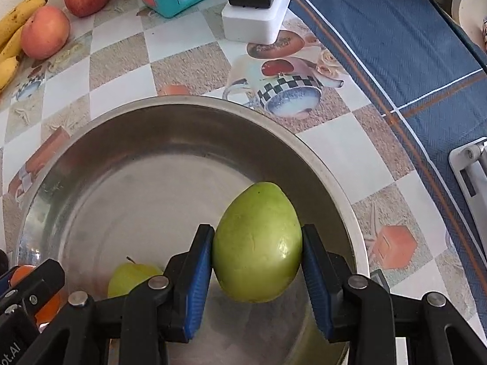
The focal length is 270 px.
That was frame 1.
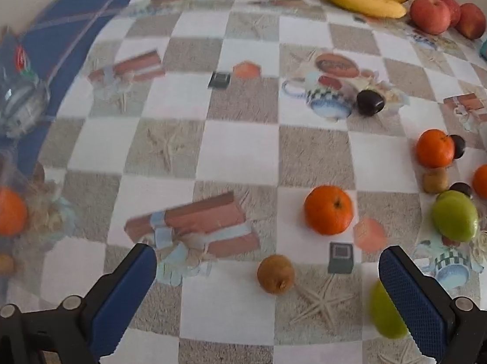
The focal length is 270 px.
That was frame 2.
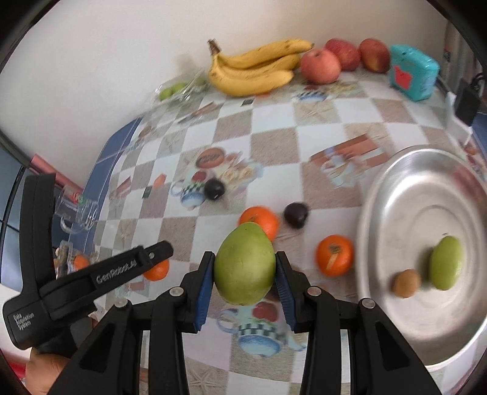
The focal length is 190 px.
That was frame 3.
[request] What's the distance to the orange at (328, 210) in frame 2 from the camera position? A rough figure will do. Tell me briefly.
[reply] Somewhere near 18 centimetres.
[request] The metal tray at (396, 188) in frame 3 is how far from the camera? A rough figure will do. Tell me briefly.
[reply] About 14 centimetres.
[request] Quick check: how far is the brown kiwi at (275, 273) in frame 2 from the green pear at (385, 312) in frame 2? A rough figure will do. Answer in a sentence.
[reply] I get 8 centimetres.
